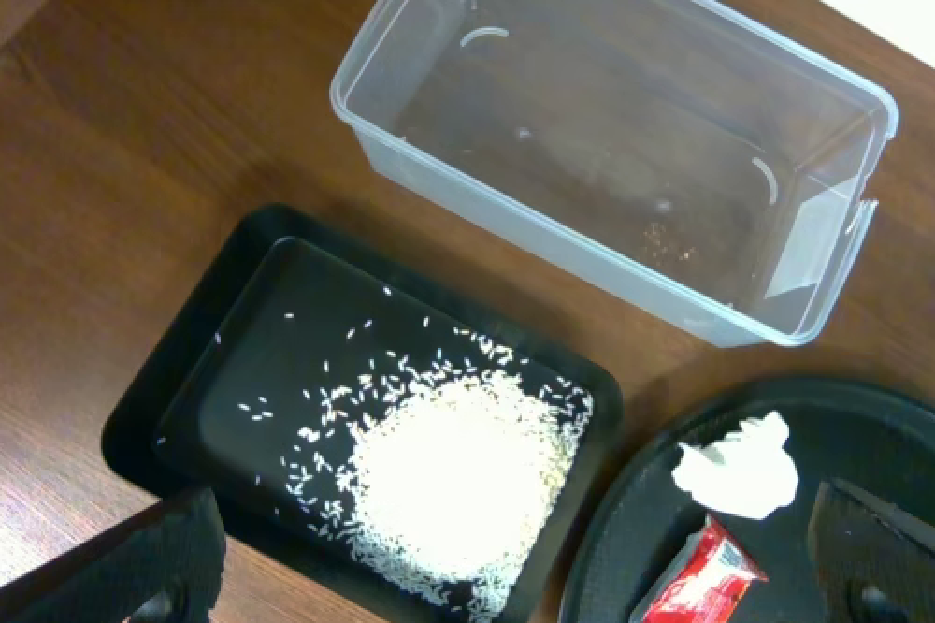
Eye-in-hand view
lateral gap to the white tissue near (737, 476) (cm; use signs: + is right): +13.5
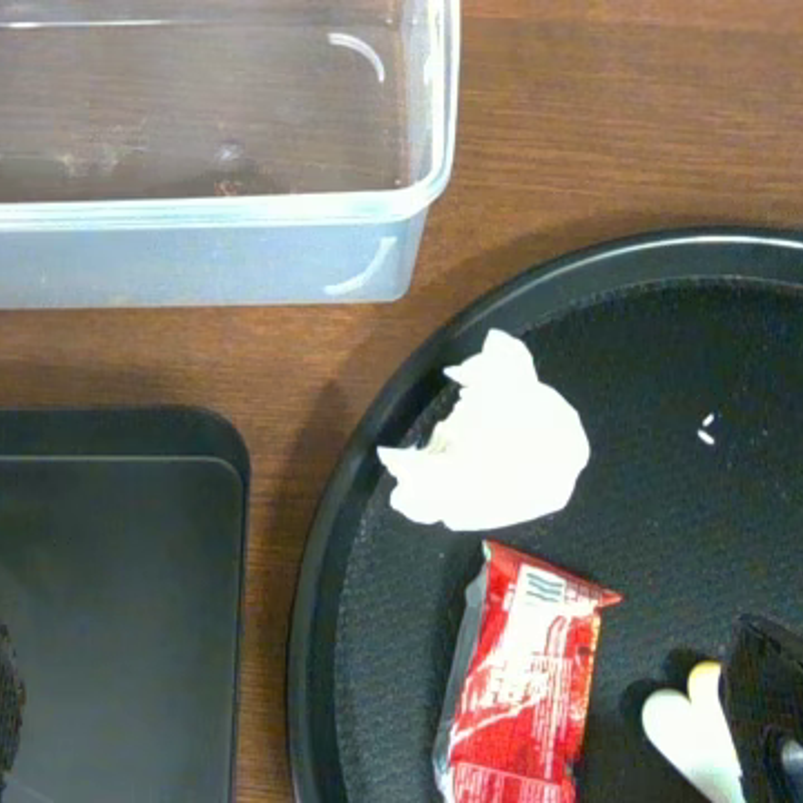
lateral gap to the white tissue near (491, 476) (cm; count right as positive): +4.1
